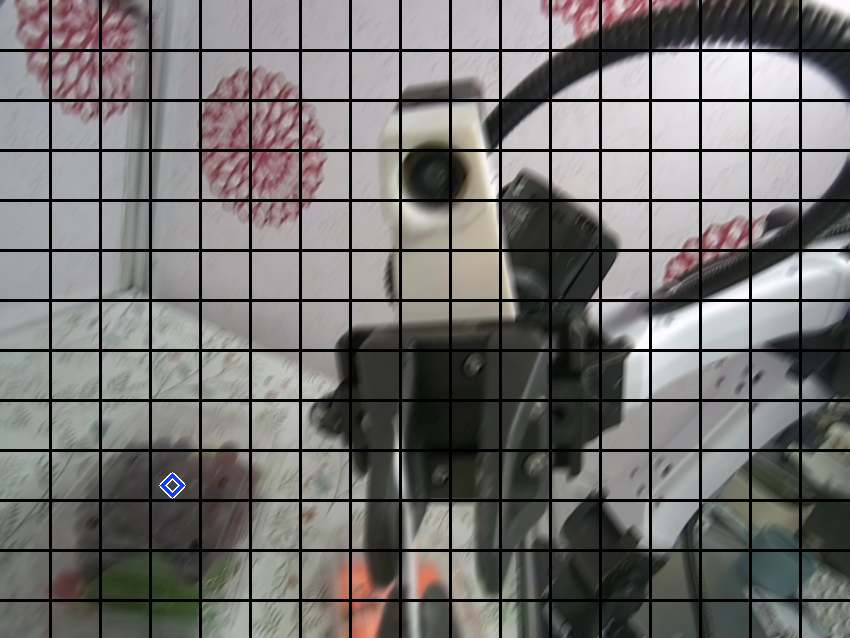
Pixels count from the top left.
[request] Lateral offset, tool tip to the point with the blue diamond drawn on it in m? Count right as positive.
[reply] -0.216
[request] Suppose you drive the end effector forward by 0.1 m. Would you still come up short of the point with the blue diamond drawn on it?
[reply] yes
